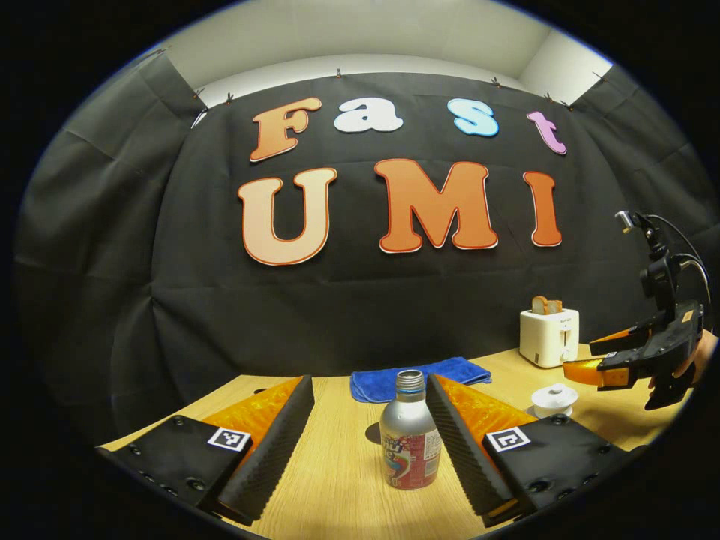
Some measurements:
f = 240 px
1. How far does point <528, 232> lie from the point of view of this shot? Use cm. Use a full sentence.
Point <528, 232> is at a depth of 61.2cm.
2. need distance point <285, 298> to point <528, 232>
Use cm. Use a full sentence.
The real-world distance between point <285, 298> and point <528, 232> is approximately 76.6cm.
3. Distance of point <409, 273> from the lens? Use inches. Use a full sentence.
Relative to the camera, point <409, 273> sits at a depth of 24.5in.
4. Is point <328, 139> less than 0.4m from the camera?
no
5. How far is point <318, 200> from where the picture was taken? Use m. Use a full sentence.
From the lens, point <318, 200> is about 0.625m away.
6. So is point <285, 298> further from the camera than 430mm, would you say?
yes
